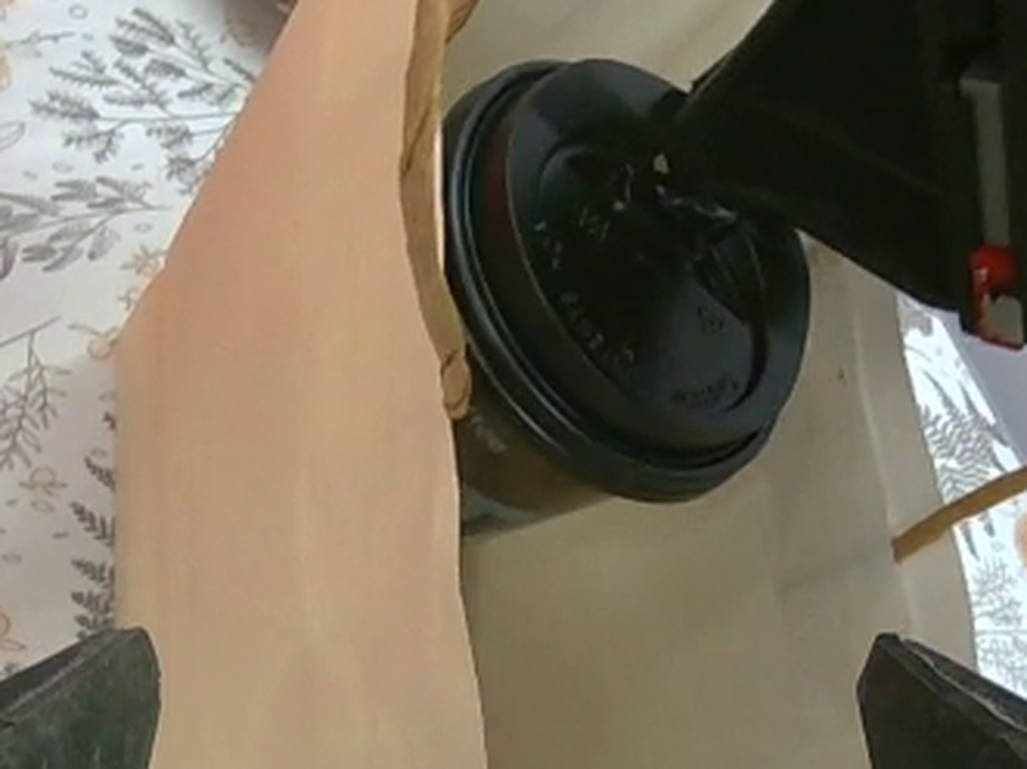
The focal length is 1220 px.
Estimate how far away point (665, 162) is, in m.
0.245
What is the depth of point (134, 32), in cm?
50.5
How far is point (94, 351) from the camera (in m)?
0.454
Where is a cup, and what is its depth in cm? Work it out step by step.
Pixel: (625, 283)
Opposite edges: (619, 62), (635, 502)
Size in the image = √((635 - 619)² + (502 - 62)²) = 440 px
Real size ≈ 8.8 cm
Depth = focal length · real size / size in the image = 1220 · 8.8 / 440 = 24.4 cm
